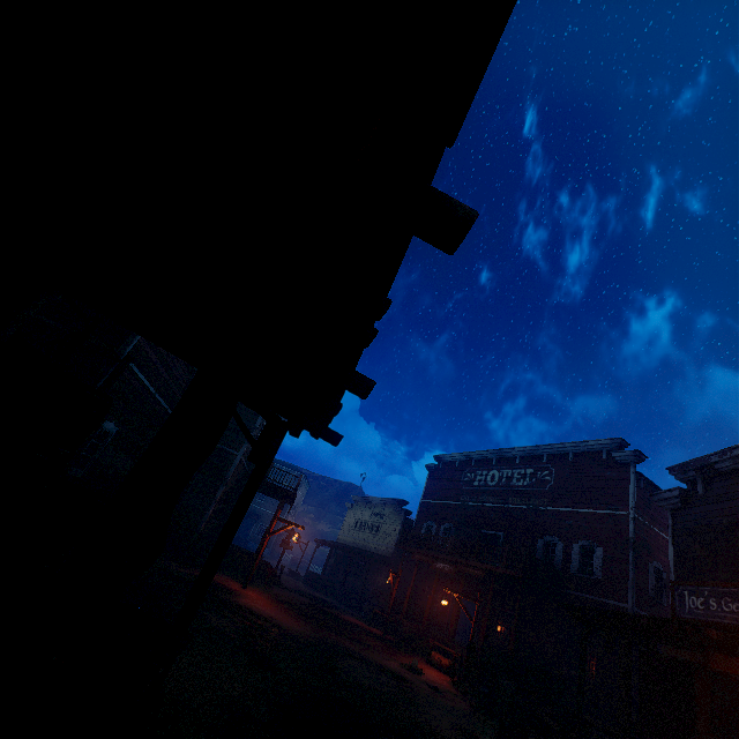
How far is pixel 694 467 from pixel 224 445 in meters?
18.9

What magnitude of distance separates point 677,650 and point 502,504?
15.5 m

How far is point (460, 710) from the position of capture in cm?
1034

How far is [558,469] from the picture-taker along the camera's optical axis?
72.2 feet

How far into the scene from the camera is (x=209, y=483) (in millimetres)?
17547

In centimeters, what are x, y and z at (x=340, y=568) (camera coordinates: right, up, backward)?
(-274, -1856, -3444)

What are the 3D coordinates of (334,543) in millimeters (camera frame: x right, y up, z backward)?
(-3300, -16285, -34625)

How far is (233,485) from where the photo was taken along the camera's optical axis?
19859 mm

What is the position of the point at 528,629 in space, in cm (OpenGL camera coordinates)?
(796, -1305, -1852)

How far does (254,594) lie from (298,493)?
38.3 meters

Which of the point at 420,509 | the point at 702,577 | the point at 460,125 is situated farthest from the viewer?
the point at 420,509

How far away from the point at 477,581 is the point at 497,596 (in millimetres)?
1667

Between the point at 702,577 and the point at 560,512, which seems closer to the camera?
the point at 702,577

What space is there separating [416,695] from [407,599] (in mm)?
13349

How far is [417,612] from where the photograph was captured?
23.1 meters

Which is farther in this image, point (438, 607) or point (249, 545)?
point (249, 545)

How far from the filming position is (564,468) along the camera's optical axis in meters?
21.7

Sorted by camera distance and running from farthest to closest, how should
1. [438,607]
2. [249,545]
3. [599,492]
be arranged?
1. [249,545]
2. [438,607]
3. [599,492]

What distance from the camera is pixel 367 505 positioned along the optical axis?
120 ft

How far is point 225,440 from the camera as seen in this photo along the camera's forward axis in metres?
18.5

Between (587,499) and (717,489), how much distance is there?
9.14 m

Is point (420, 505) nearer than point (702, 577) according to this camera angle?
No

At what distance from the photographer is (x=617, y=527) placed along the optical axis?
17.8m
